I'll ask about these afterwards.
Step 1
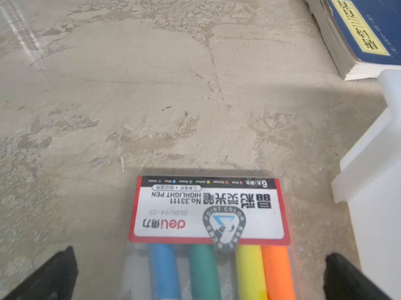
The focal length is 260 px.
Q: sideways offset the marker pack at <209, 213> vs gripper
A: Right by 0.008 m
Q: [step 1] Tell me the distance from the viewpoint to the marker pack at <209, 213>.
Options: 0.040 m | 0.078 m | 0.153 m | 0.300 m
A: 0.153 m
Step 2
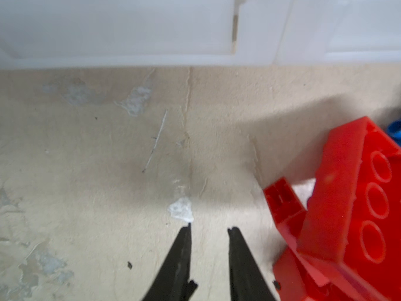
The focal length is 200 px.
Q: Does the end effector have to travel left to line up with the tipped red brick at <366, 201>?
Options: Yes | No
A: No
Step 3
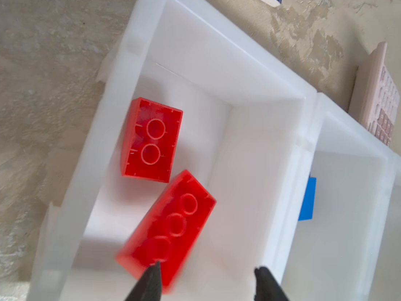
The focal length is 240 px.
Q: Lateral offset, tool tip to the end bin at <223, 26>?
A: Right by 0.010 m
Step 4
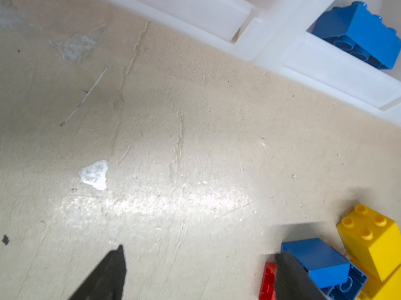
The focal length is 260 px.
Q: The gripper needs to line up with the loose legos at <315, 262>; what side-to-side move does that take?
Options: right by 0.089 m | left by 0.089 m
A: right by 0.089 m
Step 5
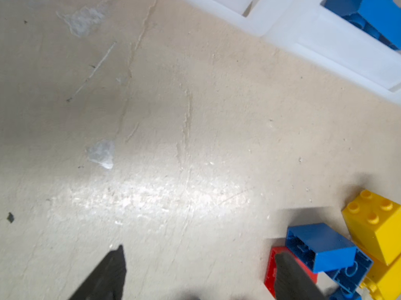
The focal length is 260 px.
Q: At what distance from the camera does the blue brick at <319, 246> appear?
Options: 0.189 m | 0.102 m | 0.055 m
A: 0.189 m
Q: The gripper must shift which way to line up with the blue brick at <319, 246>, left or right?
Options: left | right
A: right
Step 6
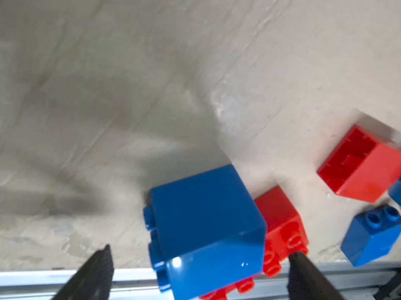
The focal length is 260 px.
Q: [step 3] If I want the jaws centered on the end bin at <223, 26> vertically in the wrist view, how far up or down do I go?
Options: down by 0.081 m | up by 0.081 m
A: up by 0.081 m
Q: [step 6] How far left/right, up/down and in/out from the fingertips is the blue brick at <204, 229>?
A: Right by 0.003 m, up by 0.011 m and forward by 0.007 m
